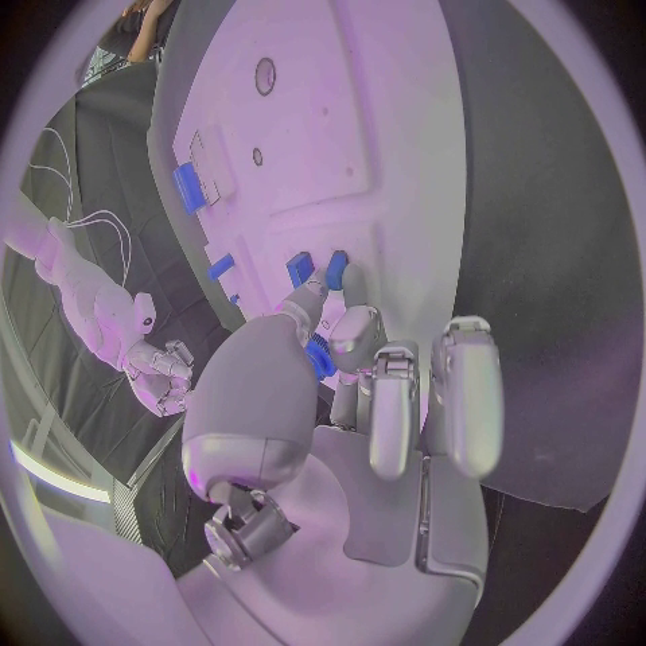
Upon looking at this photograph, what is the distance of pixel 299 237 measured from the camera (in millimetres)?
143

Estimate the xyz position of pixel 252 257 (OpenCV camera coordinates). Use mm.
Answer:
(-94, -70, 215)

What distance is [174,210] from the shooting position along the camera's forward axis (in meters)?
0.361

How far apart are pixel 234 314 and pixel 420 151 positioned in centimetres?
48.2

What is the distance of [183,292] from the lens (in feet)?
2.872

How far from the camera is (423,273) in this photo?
0.100 m

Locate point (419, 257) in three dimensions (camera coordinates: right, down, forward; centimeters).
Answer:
(5.5, -3.3, 9.6)

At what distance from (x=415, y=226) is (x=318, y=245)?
0.071 meters

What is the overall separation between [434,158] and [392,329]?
0.102 m

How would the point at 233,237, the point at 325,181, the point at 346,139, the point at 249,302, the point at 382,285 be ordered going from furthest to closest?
the point at 249,302
the point at 233,237
the point at 382,285
the point at 325,181
the point at 346,139

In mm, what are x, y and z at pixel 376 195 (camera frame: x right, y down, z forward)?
(29, -60, 92)

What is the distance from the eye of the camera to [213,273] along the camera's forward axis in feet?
0.686

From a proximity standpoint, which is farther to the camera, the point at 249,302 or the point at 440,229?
the point at 249,302

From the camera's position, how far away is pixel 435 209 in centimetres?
7.6

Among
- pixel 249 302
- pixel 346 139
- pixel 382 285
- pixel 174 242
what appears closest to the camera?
pixel 346 139

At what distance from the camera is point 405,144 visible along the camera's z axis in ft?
0.219

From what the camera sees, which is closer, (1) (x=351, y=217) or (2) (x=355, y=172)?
(2) (x=355, y=172)

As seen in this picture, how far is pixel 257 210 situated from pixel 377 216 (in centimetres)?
12.0

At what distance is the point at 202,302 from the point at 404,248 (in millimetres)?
1238

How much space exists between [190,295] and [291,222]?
1115 millimetres

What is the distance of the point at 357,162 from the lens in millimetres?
80

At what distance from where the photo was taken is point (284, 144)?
3.82 inches
